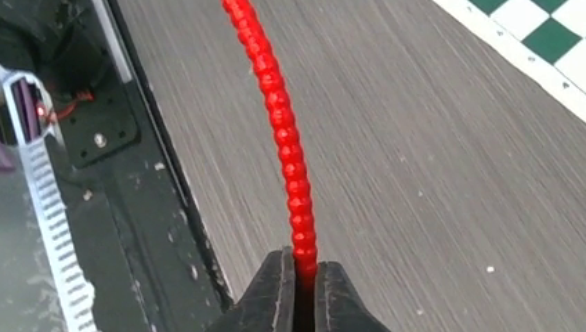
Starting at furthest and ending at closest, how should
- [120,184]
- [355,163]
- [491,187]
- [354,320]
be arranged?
[120,184] → [355,163] → [491,187] → [354,320]

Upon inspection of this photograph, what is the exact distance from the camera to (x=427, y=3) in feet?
1.807

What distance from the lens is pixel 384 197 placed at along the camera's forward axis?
48.4 centimetres

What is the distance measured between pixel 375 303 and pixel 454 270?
6.5 centimetres

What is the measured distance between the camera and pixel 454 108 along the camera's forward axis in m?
0.502

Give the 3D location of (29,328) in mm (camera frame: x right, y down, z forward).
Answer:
(-223, 138, 508)

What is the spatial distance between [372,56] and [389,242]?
0.175 m

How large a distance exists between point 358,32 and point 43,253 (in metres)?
0.347

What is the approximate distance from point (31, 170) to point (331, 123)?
0.946 ft

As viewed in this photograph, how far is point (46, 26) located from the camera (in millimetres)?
489

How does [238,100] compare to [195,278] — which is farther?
[238,100]

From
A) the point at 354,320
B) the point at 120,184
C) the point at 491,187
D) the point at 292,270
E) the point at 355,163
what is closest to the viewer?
the point at 354,320

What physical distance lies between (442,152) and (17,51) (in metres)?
0.357

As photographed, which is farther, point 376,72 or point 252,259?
point 376,72

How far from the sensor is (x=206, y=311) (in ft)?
1.567

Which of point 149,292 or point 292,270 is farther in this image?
point 149,292

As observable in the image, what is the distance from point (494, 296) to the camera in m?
0.433

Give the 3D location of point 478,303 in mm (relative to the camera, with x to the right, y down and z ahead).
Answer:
(138, 102, 433)

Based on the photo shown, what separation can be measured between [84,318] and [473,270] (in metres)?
0.319

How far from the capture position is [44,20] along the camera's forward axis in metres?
0.488

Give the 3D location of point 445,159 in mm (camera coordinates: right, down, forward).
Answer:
(125, -5, 485)

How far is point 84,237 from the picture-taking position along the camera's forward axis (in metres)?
0.529

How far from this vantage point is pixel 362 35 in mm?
553
